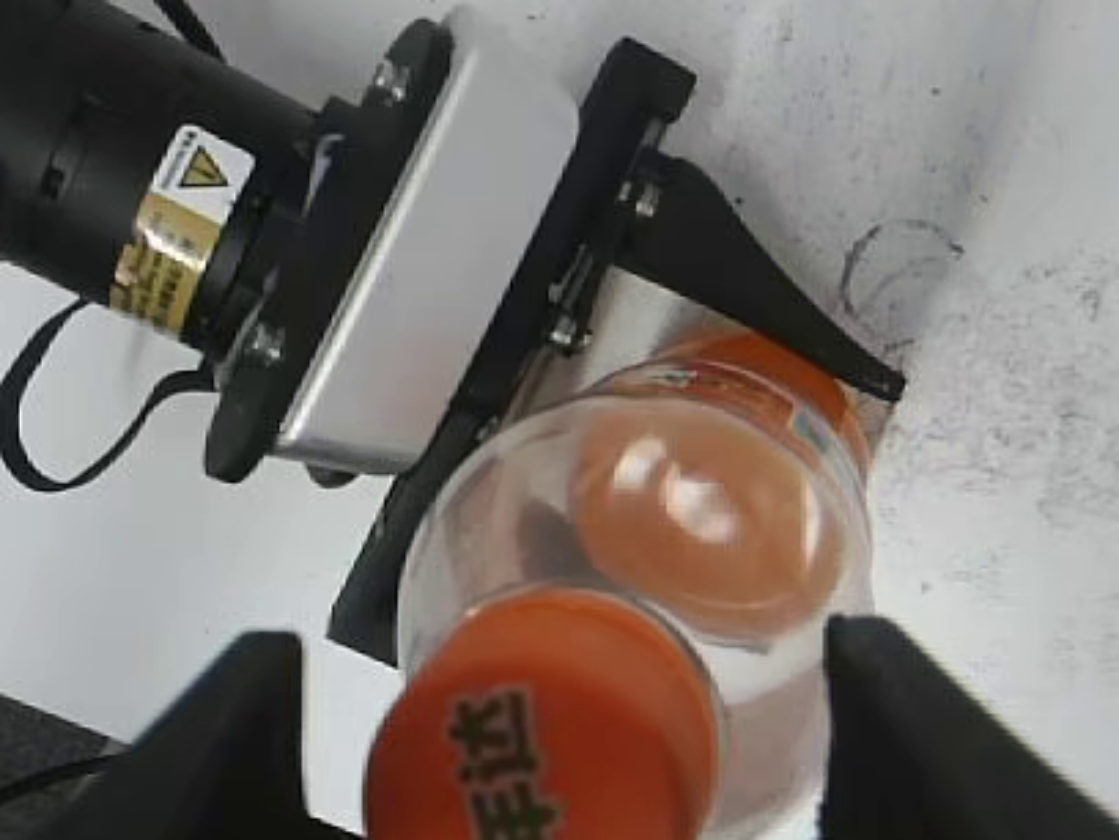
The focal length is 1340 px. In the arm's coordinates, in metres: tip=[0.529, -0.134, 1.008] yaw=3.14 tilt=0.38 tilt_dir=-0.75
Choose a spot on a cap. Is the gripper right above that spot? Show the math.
Cap: at (544, 764)
Going straight down, the gripper lands at: (563, 732)
Error right in the image: about 0.003 m
Error up in the image: about 0.004 m
Image right, in the arm's axes = (cos(yaw), sin(yaw)) = (cos(3.14), sin(3.14)) = (-1.000, 0.002)
Image up, in the arm's axes = (-sin(yaw), cos(yaw)) = (-0.002, -1.000)
Move = error right * image right + error up * image up = 0.003 * (-1.000, 0.002) + 0.004 * (-0.002, -1.000) = (-0.003, -0.004) m
New position = tip + move = (0.529, -0.134) + (-0.003, -0.004) = (0.526, -0.138) m
Length of the move = sqrt((-0.003)^2 + (-0.004)^2) = 0.005 m
Lined up (within 0.02 m)? 0.005 < 0.02, so yes
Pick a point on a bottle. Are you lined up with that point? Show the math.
Bottle: at (629, 572)
Going straight down, the gripper lands at: (563, 732)
Error right in the image: about 0.000 m
Error up in the image: about 0.008 m
Image right, in the arm's axes = (cos(yaw), sin(yaw)) = (cos(3.14), sin(3.14)) = (-1.000, 0.002)
Image up, in the arm's axes = (-sin(yaw), cos(yaw)) = (-0.002, -1.000)
Move = error right * image right + error up * image up = 0.000 * (-1.000, 0.002) + 0.008 * (-0.002, -1.000) = (0.000, -0.008) m
New position = tip + move = (0.529, -0.134) + (0.000, -0.008) = (0.529, -0.142) m
Length of the move = sqrt(0.000^2 + (-0.008)^2) = 0.008 m
Lined up (within 0.02 m)? 0.008 < 0.02, so yes
